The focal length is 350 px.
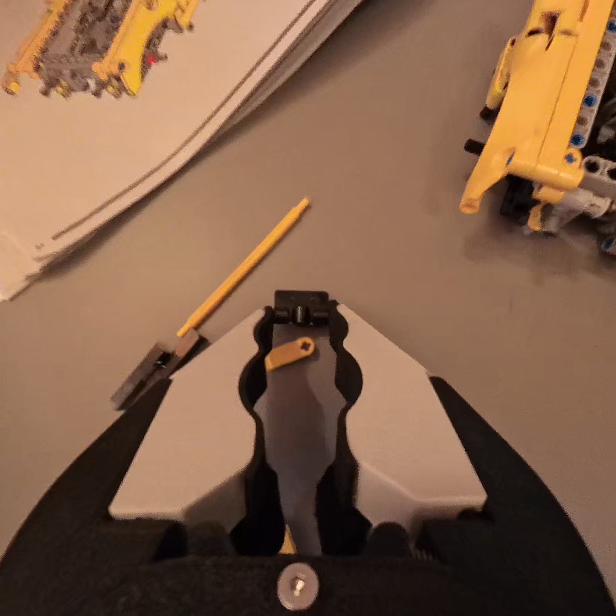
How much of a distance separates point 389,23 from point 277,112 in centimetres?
7.6

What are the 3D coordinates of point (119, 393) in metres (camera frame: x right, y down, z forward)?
(-0.082, 0.038, 0.151)

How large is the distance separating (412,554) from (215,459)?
41 millimetres

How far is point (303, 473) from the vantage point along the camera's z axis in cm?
14.8

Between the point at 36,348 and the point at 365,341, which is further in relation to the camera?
the point at 36,348

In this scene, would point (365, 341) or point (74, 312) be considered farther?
point (74, 312)

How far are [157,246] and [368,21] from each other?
0.158 metres

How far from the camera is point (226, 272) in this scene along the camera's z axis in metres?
0.168

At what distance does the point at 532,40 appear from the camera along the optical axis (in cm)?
14.6

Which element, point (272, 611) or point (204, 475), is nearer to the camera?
point (272, 611)

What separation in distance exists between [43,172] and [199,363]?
149 mm

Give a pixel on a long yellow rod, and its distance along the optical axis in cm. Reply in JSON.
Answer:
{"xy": [245, 265], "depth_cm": 16.4}

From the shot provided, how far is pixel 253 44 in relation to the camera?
17.6cm

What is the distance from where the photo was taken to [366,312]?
164mm

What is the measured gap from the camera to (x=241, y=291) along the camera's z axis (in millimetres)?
167

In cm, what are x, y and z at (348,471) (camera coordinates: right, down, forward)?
(0.9, 3.5, 7.2)

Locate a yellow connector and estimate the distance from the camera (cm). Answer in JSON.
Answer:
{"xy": [290, 354], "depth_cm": 15.2}

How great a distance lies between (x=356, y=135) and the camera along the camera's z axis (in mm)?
183

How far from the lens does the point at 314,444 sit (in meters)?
0.151
